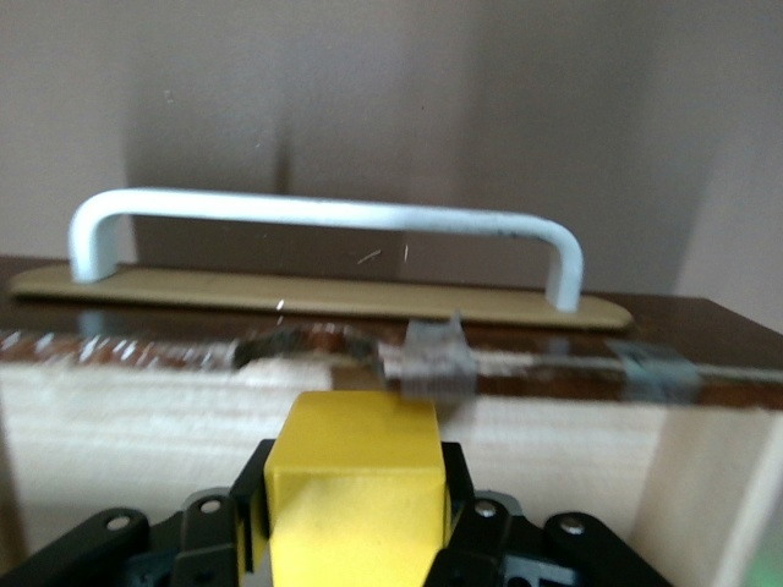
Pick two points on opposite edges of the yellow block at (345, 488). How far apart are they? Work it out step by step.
Actual span ≈ 5.0 cm
Opposite edges: (266, 488), (448, 488)
Span in the image = 448 - 266 = 182 px
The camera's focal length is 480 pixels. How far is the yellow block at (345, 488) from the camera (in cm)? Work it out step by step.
Depth = focal length * actual span / span in the image = 480 * 5.0 / 182 = 13.2 cm
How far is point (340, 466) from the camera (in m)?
0.14
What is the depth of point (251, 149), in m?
0.29
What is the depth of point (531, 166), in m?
0.29
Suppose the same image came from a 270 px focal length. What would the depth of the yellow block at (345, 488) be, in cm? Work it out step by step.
Depth = focal length * actual span / span in the image = 270 * 5.0 / 182 = 7.4 cm
